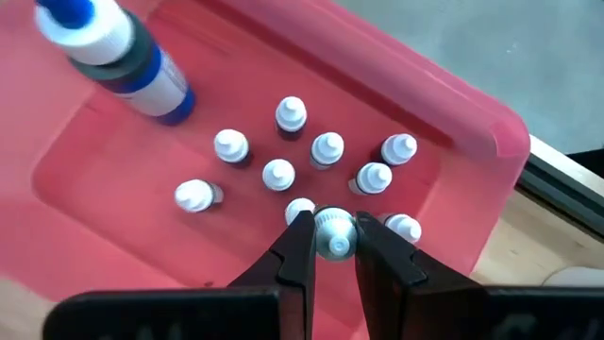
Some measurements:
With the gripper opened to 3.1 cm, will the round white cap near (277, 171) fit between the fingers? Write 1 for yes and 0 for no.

1

